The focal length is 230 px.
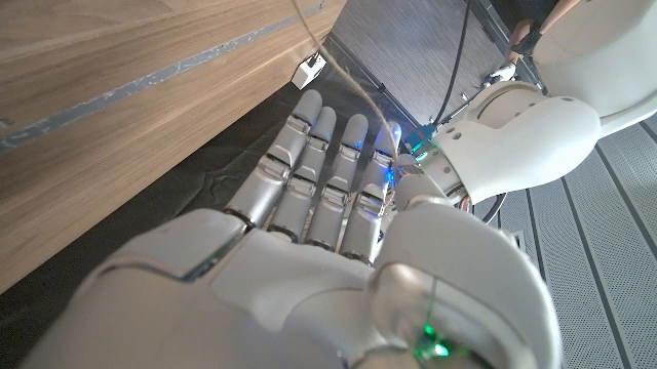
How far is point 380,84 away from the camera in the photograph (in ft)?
3.408

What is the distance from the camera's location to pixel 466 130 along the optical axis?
0.205 m

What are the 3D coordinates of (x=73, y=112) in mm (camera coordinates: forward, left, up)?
(235, 267, 76)

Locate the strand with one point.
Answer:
[333, 63]

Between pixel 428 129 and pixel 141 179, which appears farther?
pixel 141 179

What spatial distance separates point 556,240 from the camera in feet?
4.409

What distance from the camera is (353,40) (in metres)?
1.955

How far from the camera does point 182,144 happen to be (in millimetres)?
472

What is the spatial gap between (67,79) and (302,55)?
0.635 meters

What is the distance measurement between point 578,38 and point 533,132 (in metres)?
0.066

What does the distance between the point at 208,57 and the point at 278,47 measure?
0.777ft

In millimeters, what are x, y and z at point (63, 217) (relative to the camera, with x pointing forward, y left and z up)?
(328, 386, -34)

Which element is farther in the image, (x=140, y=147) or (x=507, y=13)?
(x=507, y=13)

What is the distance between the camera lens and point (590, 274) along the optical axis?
1.131 metres

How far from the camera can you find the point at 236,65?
1.445 feet

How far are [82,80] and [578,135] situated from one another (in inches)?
17.11

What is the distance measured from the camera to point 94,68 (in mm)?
223

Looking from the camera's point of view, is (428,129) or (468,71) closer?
(428,129)
